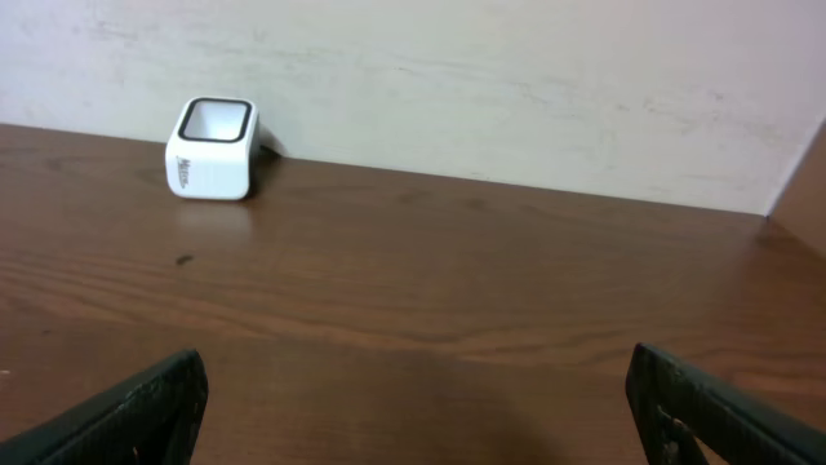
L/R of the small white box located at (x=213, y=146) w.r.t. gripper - Left.
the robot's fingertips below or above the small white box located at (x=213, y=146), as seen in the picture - Below.
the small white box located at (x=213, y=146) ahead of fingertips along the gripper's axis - 15 in.
